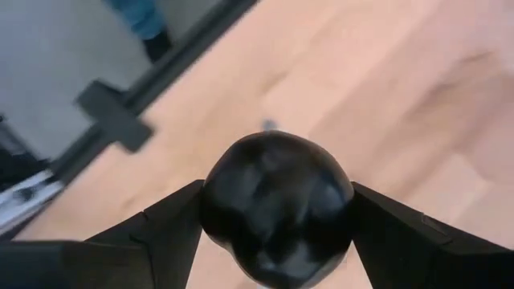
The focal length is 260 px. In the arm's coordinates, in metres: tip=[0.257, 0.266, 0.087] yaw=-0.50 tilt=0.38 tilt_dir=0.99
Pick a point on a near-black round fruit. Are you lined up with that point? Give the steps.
Near-black round fruit: at (276, 206)
Spot straight below the gripper: (279, 190)
Error right in the image ≈ -0.004 m
Error up in the image ≈ 0.000 m
Image right, in the arm's axes = (cos(yaw), sin(yaw)) = (cos(-0.50), sin(-0.50)) = (0.878, -0.479)
Image up, in the arm's axes = (-sin(yaw), cos(yaw)) = (0.479, 0.878)
Move = error right × image right + error up × image up = -0.004 × (0.878, -0.479) + 0.000 × (0.479, 0.878) = (-0.004, 0.002) m
New position = tip + move = (0.257, 0.266) + (-0.004, 0.002) = (0.253, 0.268) m
Distance to move = √((-0.004)² + 0.002²) = 0.004 m
Lined up (within 0.02 m)? 0.004 < 0.02, so yes
